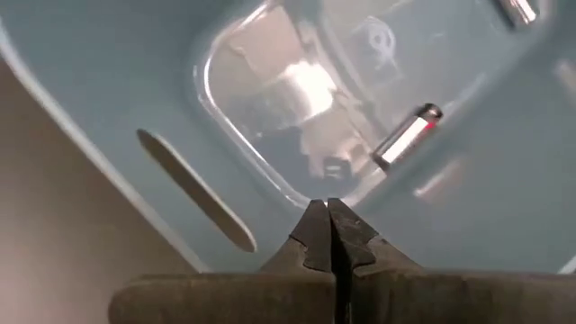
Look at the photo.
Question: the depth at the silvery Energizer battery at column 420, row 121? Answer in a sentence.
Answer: The silvery Energizer battery at column 420, row 121 sits 0.208 meters from the camera.

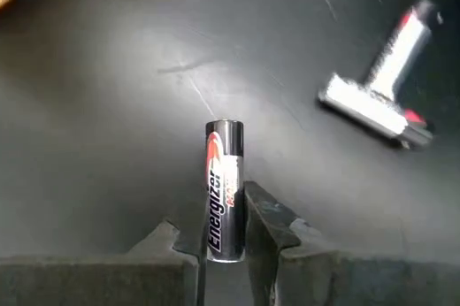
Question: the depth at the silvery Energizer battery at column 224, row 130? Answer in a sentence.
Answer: The silvery Energizer battery at column 224, row 130 sits 0.095 meters from the camera.

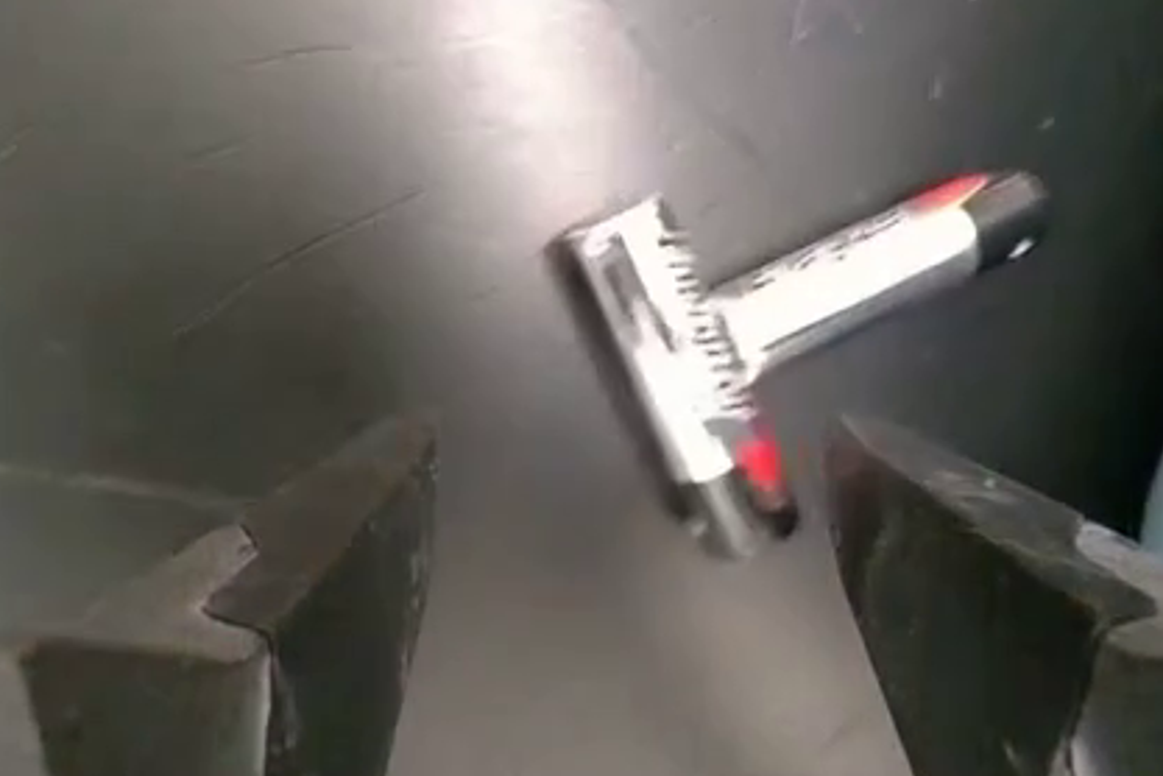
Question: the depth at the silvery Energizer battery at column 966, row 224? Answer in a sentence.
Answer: The silvery Energizer battery at column 966, row 224 sits 0.124 meters from the camera.

